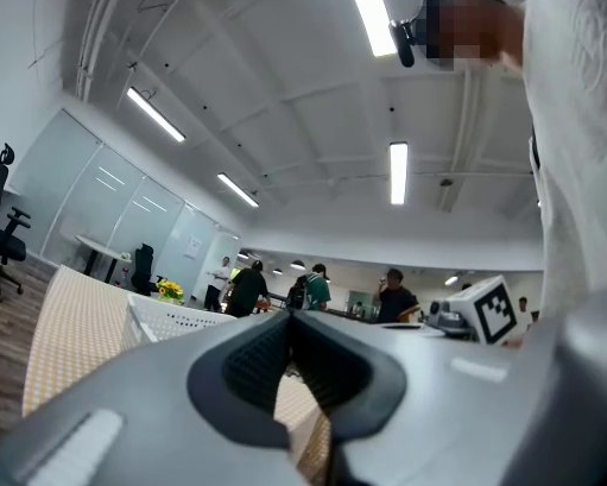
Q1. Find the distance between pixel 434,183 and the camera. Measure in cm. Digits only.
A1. 315.7

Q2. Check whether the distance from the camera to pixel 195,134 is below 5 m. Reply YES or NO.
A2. YES

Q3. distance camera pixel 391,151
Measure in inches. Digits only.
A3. 71.1

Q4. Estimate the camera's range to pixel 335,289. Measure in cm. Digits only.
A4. 616.0

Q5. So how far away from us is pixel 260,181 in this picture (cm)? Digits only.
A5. 421.9

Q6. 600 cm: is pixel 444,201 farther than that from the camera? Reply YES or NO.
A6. NO

